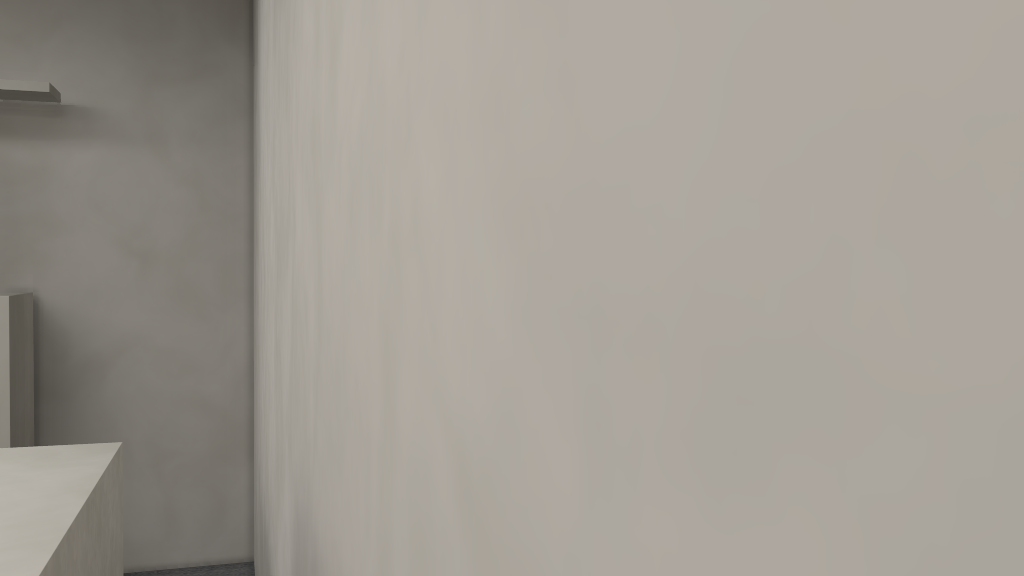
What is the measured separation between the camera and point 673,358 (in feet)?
0.601

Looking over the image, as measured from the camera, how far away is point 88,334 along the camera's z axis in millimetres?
3838

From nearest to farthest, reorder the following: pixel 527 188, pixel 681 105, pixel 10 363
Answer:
pixel 681 105, pixel 527 188, pixel 10 363

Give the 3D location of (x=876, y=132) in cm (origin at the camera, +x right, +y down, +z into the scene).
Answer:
(5.2, -2.2, 12.5)

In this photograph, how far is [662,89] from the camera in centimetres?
18.8

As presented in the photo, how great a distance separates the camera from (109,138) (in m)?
3.843

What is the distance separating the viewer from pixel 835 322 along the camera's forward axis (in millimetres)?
134

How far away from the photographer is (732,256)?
0.529 feet

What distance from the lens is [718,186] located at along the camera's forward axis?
0.166 m

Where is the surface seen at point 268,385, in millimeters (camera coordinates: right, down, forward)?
(-646, 259, 2336)

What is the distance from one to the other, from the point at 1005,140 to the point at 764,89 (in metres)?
0.052

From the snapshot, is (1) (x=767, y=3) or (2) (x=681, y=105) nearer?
(1) (x=767, y=3)

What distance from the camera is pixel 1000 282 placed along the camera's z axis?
10.5cm

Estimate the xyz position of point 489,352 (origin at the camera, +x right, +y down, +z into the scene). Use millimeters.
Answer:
(-8, 23, 315)

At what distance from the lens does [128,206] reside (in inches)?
152.47

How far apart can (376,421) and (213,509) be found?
3.790 meters

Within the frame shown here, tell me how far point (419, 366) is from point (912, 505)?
331mm

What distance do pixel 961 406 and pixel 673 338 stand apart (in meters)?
0.076

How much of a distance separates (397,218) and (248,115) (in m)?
3.776

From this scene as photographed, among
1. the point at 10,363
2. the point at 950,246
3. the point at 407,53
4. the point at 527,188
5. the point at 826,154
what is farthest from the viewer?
the point at 10,363

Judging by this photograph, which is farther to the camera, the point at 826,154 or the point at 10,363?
the point at 10,363

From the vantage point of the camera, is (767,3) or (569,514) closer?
(767,3)

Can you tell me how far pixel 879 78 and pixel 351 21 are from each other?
61.0 centimetres
